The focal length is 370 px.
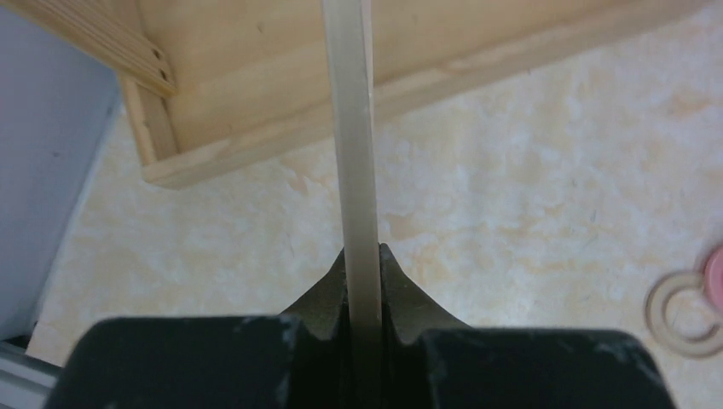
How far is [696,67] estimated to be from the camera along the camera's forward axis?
1.223 ft

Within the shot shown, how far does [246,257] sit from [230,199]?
0.202 ft

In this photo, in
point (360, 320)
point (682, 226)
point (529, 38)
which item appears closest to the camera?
point (360, 320)

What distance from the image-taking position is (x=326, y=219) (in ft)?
1.219

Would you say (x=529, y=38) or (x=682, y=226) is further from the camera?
(x=682, y=226)

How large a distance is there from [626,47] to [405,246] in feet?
1.013

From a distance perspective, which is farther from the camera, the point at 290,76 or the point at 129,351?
the point at 290,76

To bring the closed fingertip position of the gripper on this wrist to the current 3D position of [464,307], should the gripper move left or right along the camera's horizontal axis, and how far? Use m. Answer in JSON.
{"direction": "right", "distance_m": 0.094}

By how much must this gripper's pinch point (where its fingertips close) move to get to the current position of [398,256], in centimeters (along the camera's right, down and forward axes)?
(3.1, 3.2, 21.6)

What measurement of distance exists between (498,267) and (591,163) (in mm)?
142

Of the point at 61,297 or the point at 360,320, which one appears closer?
the point at 360,320

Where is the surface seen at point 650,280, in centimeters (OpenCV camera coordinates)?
(27.5, 7.4, 35.4)

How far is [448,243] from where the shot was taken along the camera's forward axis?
36.5 cm

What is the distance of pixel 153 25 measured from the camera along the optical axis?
0.391 m

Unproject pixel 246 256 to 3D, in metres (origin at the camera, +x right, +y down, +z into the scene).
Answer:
(-0.122, 0.052, 0.371)

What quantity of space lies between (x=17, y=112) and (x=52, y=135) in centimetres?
3.6

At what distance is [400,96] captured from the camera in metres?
0.334

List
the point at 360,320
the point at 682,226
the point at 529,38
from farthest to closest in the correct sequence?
the point at 682,226 > the point at 529,38 > the point at 360,320

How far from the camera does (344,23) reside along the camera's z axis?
6.7 centimetres

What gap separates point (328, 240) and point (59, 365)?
29.9cm

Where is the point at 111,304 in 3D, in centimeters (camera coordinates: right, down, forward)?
(-26.1, 10.2, 37.1)

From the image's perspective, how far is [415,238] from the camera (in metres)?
0.367

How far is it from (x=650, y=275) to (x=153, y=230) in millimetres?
498

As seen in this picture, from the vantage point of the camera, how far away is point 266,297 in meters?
0.366

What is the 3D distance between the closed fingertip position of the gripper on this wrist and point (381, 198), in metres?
0.224

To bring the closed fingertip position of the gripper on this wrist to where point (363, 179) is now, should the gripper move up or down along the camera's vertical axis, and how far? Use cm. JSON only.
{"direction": "up", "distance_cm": 2.5}

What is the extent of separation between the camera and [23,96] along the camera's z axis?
0.339 meters
